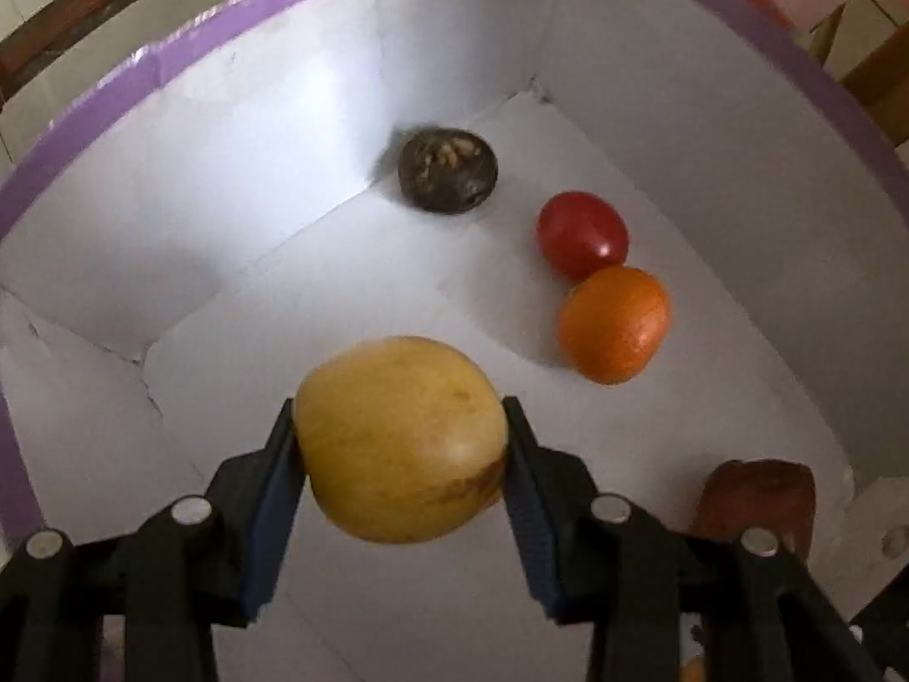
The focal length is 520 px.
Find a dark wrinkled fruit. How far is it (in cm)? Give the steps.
Location: (446, 168)
Opposite edges: (396, 166), (497, 175)
Size in pixels = √((497 - 396)² + (175 - 166)²) = 101 px
Real size ≈ 4.2 cm
Distance from the camera = focal length · real size / size in pixels = 520 · 4.2 / 101 = 21.6 cm
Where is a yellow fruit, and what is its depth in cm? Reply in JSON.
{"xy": [400, 438], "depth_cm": 8.8}
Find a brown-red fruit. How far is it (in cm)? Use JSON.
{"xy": [754, 501], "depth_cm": 13.7}
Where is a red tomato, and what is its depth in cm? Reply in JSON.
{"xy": [581, 236], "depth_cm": 18.9}
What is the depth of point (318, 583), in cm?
16.6
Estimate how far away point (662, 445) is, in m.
0.187
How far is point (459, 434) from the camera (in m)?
0.092
